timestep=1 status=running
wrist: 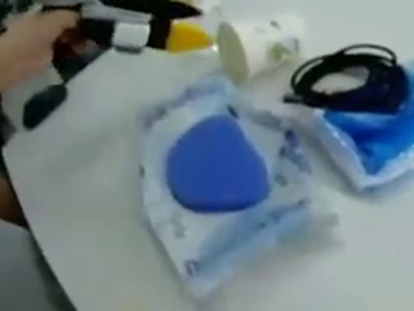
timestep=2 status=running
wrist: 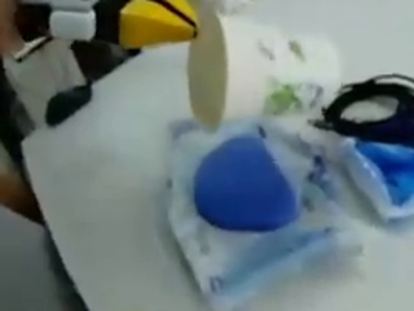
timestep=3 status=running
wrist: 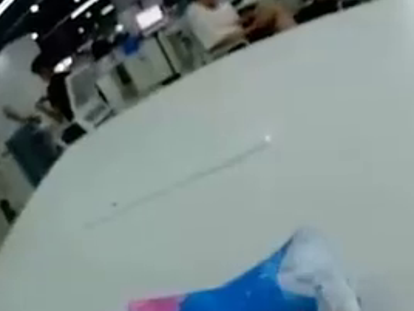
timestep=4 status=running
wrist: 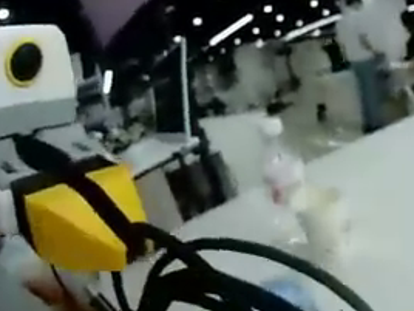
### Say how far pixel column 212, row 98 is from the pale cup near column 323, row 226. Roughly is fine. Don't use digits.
Five hundred one centimetres.

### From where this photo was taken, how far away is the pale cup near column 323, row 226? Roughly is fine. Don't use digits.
Thirty-five centimetres.

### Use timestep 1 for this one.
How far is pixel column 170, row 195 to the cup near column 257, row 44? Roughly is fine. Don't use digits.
Seventeen centimetres.

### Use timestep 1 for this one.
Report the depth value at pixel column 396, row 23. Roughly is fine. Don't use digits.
Thirty-six centimetres.

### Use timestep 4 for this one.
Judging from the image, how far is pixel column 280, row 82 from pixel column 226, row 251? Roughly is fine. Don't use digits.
Four hundred seventy-four centimetres.

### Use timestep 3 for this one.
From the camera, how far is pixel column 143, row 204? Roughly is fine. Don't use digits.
Forty-one centimetres.

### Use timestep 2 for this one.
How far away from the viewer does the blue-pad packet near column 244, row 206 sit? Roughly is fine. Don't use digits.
Twenty-four centimetres.

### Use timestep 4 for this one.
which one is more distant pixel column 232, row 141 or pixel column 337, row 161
Pixel column 232, row 141.

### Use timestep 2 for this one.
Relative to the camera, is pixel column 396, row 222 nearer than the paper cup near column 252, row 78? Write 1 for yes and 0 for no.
0

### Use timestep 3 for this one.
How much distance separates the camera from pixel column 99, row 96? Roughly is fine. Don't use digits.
Two hundred ninety-five centimetres.

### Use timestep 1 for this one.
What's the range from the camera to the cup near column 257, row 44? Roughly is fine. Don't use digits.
Thirty-two centimetres.

